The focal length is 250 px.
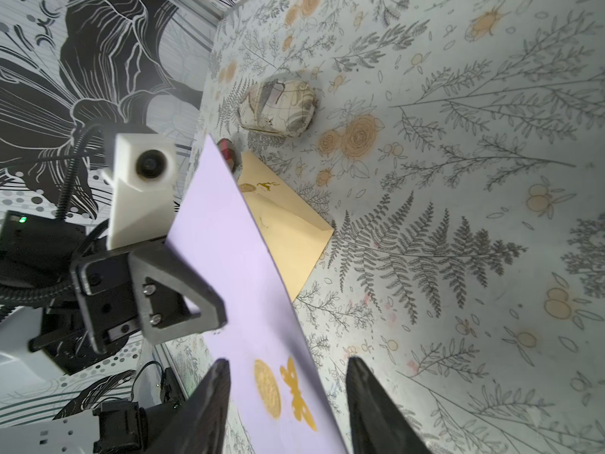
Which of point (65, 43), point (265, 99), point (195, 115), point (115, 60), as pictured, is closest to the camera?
point (265, 99)

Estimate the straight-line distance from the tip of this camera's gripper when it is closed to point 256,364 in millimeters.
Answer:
49

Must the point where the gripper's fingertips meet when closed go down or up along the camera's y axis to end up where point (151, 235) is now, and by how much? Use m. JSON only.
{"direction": "up", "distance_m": 0.044}

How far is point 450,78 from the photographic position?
0.214 meters

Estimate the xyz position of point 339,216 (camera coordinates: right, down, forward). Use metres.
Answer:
(0.039, -0.010, 0.275)

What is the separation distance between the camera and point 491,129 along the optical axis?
19.1cm

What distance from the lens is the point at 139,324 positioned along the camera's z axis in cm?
17.9

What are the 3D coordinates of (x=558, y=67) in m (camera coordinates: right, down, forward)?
(0.161, -0.094, 0.170)

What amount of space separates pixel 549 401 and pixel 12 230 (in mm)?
371

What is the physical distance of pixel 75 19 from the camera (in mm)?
458

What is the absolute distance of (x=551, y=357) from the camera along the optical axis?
0.516 ft

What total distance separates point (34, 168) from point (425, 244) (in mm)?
688

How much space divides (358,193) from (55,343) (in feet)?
1.052

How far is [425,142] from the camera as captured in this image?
221 millimetres

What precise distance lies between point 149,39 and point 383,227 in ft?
2.114

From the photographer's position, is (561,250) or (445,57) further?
(445,57)

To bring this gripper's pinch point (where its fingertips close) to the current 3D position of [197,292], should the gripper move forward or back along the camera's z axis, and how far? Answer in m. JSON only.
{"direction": "forward", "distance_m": 0.054}

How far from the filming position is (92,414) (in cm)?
36.7

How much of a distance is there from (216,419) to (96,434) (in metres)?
0.448

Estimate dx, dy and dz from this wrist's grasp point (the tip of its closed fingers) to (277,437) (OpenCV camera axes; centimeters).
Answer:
(-0.8, 5.4, 4.0)

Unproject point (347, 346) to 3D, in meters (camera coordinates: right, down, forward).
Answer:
(0.043, 0.108, 0.250)

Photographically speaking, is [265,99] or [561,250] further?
[265,99]

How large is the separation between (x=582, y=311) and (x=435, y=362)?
89mm

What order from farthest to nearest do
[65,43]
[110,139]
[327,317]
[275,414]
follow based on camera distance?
[65,43], [327,317], [110,139], [275,414]

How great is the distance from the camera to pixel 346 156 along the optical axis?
0.909 feet

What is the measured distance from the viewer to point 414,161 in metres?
0.226

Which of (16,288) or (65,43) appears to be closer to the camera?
(16,288)
